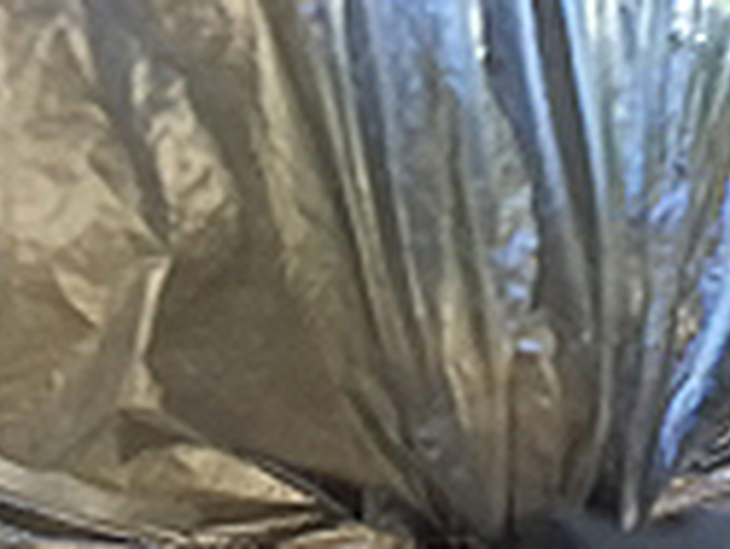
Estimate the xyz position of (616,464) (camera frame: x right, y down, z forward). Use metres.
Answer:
(0.058, 0.044, 0.120)

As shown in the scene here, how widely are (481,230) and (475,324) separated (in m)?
0.021

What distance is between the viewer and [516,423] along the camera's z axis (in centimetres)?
11.9

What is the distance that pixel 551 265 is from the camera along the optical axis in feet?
0.401

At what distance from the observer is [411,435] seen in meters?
0.122

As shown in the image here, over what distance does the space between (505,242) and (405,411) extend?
45mm

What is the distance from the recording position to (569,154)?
0.404 ft

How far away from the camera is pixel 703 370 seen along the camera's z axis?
126mm

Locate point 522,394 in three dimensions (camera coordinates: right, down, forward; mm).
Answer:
(36, 27, 119)

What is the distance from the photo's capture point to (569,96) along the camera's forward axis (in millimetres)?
123

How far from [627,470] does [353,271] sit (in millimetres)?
78

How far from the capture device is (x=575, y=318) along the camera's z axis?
12.1cm

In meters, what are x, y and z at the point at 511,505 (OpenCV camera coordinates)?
(0.034, 0.054, 0.121)

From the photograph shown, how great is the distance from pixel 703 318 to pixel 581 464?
47 millimetres

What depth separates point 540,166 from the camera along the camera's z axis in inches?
4.84

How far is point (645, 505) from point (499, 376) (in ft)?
0.149

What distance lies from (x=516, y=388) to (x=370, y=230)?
49mm

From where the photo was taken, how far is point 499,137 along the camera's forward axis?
124 millimetres
